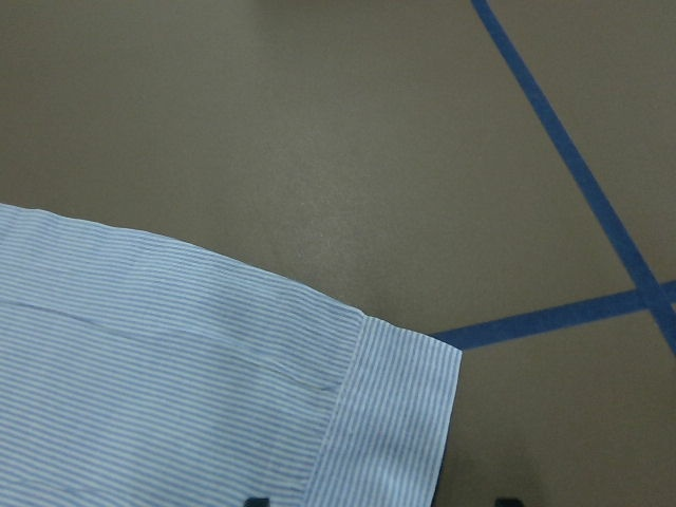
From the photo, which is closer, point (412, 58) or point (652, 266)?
point (652, 266)

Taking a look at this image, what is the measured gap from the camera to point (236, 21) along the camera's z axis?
0.335 meters

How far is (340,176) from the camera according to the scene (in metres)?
0.259

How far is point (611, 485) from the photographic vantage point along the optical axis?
177 mm

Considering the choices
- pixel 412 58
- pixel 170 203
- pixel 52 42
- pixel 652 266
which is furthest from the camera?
pixel 52 42

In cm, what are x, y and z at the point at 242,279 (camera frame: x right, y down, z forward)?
(-4.6, 1.3, 23.2)

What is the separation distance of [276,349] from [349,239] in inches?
2.52

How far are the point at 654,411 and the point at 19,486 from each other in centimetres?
25.0

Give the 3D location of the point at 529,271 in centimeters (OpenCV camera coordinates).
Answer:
(8.7, 0.9, 22.3)

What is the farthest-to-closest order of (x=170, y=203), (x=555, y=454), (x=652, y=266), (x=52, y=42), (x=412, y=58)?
(x=52, y=42), (x=412, y=58), (x=170, y=203), (x=652, y=266), (x=555, y=454)

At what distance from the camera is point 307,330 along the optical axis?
0.216 m

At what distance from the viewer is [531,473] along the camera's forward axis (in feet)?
0.593

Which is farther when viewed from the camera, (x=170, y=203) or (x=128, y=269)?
(x=170, y=203)

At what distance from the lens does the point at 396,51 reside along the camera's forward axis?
1.009 feet

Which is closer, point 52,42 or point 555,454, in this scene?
point 555,454

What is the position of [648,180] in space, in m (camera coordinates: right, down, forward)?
(0.155, -0.036, 0.244)

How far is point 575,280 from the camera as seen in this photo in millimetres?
219

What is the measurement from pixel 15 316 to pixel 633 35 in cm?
37.9

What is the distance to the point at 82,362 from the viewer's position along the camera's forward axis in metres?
0.216

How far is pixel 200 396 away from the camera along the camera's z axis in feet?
0.672

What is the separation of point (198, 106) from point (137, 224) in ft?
0.286

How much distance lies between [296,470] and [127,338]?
0.097 meters

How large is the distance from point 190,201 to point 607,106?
0.235 m
